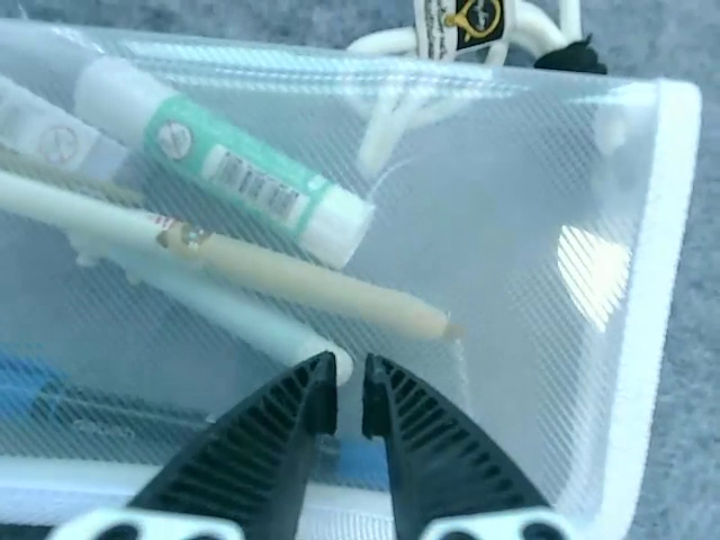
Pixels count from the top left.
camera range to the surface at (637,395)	14 centimeters
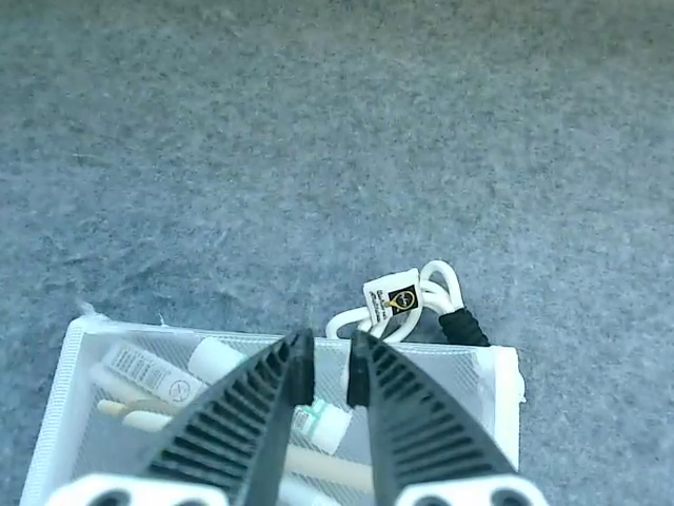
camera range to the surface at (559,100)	33 centimeters
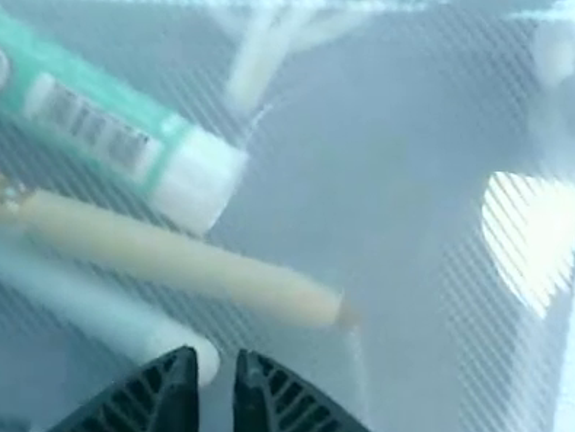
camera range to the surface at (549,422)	14 centimeters
